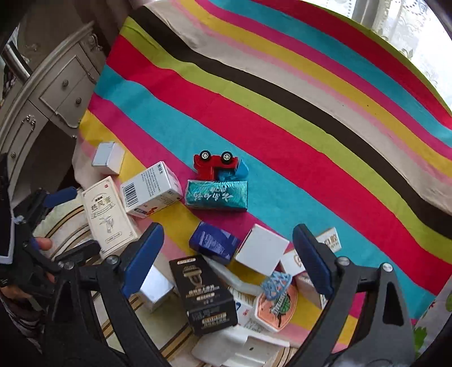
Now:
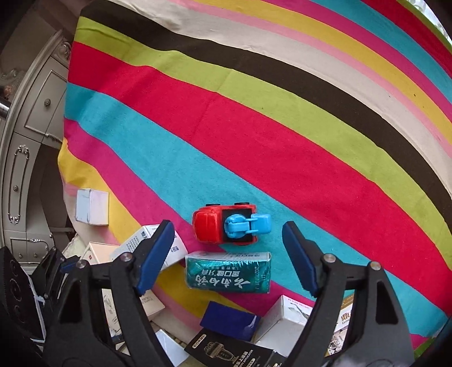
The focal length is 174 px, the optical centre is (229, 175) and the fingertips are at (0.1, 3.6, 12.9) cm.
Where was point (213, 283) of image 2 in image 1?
[206, 197]
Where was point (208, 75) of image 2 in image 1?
[213, 83]
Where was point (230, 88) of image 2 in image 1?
[228, 92]
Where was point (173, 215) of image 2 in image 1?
[180, 164]
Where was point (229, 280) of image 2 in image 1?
[218, 195]
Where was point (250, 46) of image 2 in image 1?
[245, 68]
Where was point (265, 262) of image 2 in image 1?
[244, 186]
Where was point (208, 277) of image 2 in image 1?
[203, 193]
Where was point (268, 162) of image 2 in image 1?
[249, 135]
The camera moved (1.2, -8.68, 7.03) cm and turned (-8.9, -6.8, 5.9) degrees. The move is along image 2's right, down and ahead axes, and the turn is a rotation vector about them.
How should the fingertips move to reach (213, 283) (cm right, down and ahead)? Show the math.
Match in image 1: (206, 197)
Lens distortion: too large to triangulate
Estimated depth ≈ 11.9 cm
Right of the camera ≈ -1.2 cm
Down from the camera ≈ 8.5 cm
From the fingertips = (right, down, depth) − fingertips = (-1.2, 8.5, 11.9) − (0.1, 3.6, 12.9) = (-1.3, 4.9, -1.0) cm
If I closed now, would that point be between the fingertips? no
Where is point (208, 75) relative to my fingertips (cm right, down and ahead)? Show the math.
Match in image 1: (213, 83)
Lens distortion: too large to triangulate
Estimated depth ≈ 19.1 cm
Right of the camera ≈ -2.6 cm
Down from the camera ≈ -12.5 cm
From the fingertips = (right, down, depth) − fingertips = (-2.6, -12.5, 19.1) − (0.1, 3.6, 12.9) = (-2.7, -16.1, 6.2) cm
If I closed now, would that point be between the fingertips? no
